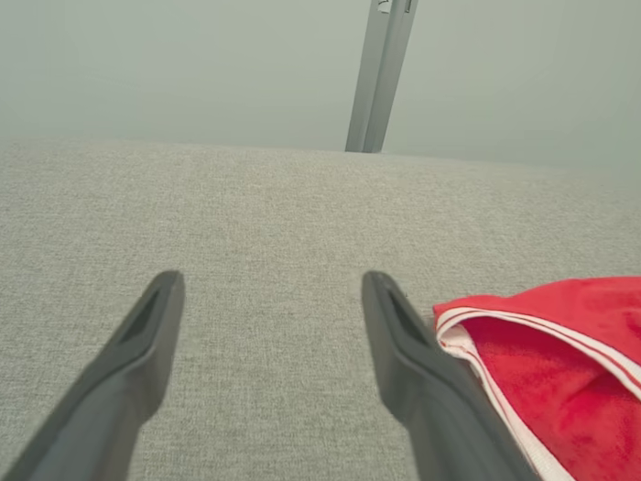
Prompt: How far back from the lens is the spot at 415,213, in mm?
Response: 360 mm

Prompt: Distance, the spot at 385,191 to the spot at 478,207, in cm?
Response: 7.6 cm

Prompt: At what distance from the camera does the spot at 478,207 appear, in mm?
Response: 384 mm

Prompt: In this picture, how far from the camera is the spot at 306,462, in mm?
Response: 181 mm

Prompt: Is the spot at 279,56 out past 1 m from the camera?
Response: nope

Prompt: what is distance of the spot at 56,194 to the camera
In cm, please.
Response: 31.9 cm

